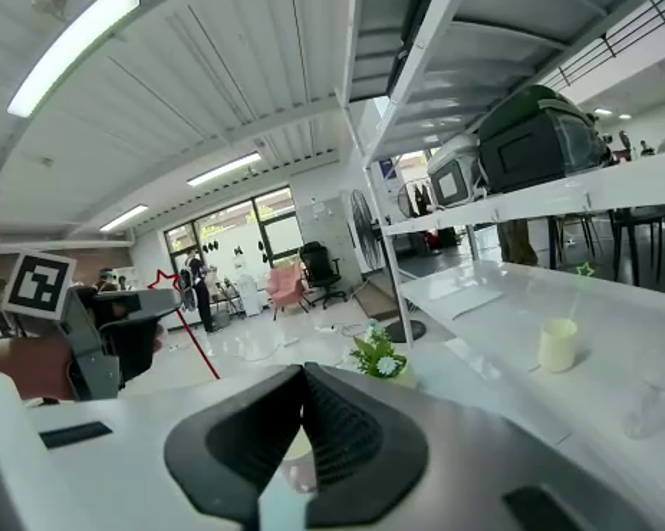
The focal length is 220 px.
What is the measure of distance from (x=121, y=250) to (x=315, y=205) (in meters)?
4.62

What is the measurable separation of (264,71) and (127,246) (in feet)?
15.96

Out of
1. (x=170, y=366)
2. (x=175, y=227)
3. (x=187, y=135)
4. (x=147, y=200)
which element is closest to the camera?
(x=187, y=135)

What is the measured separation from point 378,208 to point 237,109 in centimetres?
219.7

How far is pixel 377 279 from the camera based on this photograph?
12.319 feet

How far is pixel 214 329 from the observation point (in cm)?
368.8

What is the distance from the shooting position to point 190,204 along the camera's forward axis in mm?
4051

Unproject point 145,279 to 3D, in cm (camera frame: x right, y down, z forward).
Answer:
(-425.5, 34.7, 391.6)

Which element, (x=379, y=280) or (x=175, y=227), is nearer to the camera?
(x=379, y=280)

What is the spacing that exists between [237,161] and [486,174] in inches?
117.28

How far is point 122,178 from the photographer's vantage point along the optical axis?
2.21 metres

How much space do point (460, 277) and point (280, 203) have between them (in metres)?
3.87

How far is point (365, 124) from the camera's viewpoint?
4146 mm

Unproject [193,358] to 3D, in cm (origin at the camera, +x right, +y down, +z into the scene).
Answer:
(-200.6, 138.6, 265.5)

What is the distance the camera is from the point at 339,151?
158.87 inches

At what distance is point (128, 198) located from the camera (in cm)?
248.5

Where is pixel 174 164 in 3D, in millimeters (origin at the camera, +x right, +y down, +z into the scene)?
(-2187, -1429, 2387)

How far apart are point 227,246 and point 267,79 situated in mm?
3291

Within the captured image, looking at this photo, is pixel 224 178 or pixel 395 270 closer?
pixel 395 270

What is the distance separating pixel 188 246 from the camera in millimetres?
4090

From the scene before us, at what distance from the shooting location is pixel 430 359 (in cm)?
55.9

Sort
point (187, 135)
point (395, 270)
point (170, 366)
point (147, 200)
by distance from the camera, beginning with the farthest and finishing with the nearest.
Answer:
point (147, 200), point (170, 366), point (187, 135), point (395, 270)

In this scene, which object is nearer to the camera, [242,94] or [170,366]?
[242,94]
